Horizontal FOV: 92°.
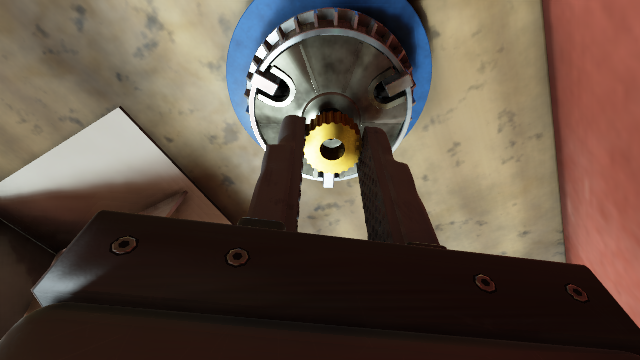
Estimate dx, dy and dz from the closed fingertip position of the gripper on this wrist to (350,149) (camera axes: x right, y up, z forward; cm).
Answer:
(0.8, -0.6, -0.8)

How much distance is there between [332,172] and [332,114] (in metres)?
0.028

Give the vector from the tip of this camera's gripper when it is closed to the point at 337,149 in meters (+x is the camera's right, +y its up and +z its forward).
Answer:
(0.003, -0.005, 0.002)

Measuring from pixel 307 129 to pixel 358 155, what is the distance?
0.087ft

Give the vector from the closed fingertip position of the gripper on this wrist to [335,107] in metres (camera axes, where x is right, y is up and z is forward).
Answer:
(0.002, 0.018, 0.013)

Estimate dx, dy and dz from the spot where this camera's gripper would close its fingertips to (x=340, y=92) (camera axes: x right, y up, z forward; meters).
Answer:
(0.005, 0.025, 0.009)

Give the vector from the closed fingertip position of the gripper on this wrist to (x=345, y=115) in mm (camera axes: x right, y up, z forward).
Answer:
(6, 10, -7)

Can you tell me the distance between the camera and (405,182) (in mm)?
112

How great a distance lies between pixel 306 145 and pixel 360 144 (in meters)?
0.025

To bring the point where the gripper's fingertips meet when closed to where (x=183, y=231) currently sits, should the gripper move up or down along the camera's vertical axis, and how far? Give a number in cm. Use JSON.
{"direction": "down", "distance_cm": 3.0}

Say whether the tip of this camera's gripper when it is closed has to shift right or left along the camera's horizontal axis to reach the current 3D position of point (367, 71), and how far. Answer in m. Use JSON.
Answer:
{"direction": "right", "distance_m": 0.018}

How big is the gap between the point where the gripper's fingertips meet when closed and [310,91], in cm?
3.0

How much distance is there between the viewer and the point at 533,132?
0.797 feet

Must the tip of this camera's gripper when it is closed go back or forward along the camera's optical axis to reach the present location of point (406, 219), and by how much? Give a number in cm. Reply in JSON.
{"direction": "back", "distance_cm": 5.6}

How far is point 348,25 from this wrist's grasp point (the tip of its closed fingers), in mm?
59

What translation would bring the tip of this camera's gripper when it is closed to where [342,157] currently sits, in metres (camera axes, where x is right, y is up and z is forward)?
(0.005, -0.009, -0.006)

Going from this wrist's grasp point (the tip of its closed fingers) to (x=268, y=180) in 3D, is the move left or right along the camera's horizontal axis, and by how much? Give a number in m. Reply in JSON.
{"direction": "left", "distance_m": 0.022}

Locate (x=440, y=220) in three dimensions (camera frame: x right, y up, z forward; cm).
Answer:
(11.6, -3.9, 29.9)

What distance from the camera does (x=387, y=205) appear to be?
101 millimetres

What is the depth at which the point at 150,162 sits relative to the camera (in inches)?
10.13
